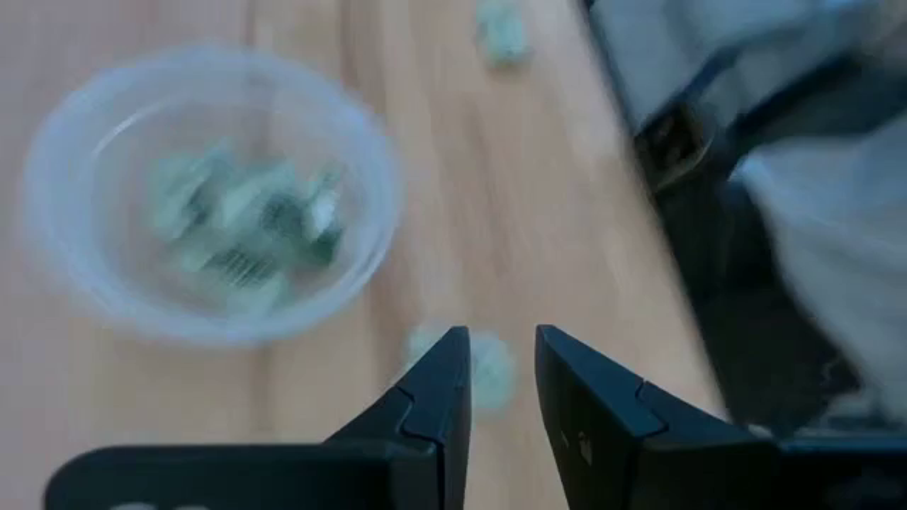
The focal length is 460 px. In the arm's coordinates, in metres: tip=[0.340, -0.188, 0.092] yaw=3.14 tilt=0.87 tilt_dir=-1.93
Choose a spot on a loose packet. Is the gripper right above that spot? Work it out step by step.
Loose packet: pixel (482, 366)
Going straight down, the gripper lands at: (394, 400)
Error right in the image ≈ 0.035 m
Error up in the image ≈ 0.015 m
Image right, in the arm's axes = (cos(yaw), sin(yaw)) = (cos(3.14), sin(3.14)) = (-1.000, 0.002)
Image up, in the arm's axes = (-sin(yaw), cos(yaw)) = (-0.002, -1.000)
Move = error right × image right + error up × image up = 0.035 × (-1.000, 0.002) + 0.015 × (-0.002, -1.000) = (-0.035, -0.015) m
New position = tip + move = (0.340, -0.188) + (-0.035, -0.015) = (0.305, -0.203) m
Length of the move = √((-0.035)² + (-0.015)²) = 0.038 m
Lined up (within 0.02 m)? 0.038 ≥ 0.02, so no
